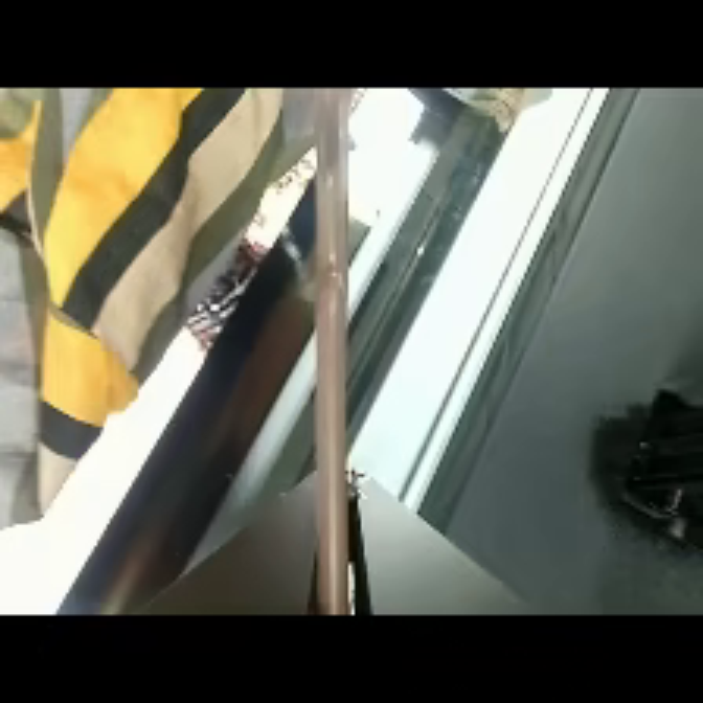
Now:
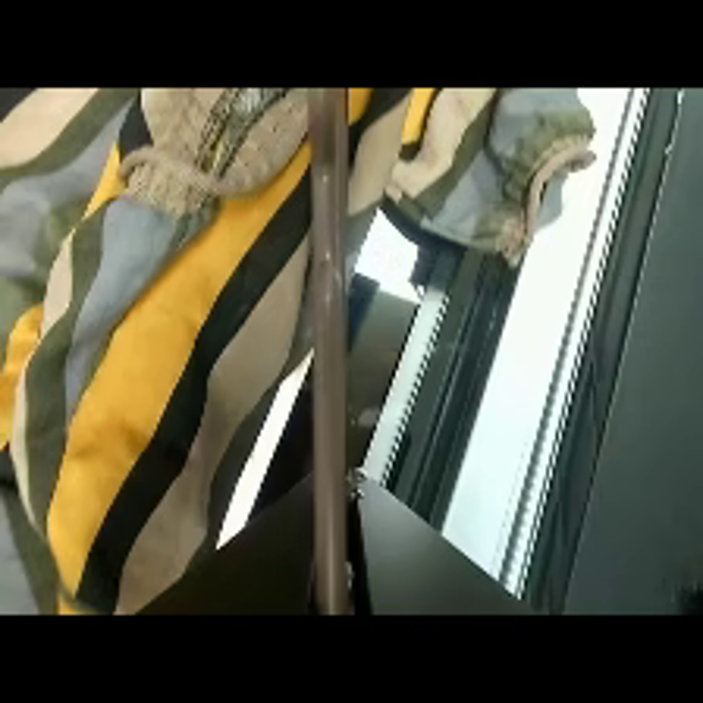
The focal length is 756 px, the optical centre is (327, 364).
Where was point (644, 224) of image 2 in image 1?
[622, 118]
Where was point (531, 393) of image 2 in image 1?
[499, 245]
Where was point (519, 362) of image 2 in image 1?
[492, 216]
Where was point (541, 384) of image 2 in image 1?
[508, 238]
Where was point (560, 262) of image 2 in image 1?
[542, 137]
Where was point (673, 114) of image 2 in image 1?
out of view
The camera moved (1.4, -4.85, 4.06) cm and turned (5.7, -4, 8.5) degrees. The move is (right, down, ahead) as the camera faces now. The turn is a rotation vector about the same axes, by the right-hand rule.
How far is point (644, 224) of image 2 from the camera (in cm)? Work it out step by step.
Match in image 1: (622, 118)
Lens distortion: small
Without the rotation = (622, 118) rotated by (-5.7, 4, -8.5) degrees = (640, 149)
Disparity in y = 149 − 224 = -75 px
Pixels from centre = 149 − 364 = -215 px
Depth = (focal length × move down − pixels from centre × move ahead) / disparity = (756 × (-4.85) − (-215) × 4.06) / (-75) = (-3666.6 − (-872.9)) / (-75) = -2793.7 / (-75) = 37.2 cm
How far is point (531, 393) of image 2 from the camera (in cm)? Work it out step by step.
Match in image 1: (499, 245)
Lens distortion: small
Without the rotation = (499, 245) rotated by (-5.7, 4, -8.5) degrees = (539, 291)
Disparity in y = 291 − 393 = -102 px
Pixels from centre = 291 − 364 = -73 px
Depth = (focal length × move down − pixels from centre × move ahead) / disparity = (756 × (-4.85) − (-73) × 4.06) / (-102) = (-3666.6 − (-296.38)) / (-102) = -3370.22 / (-102) = 33.0 cm
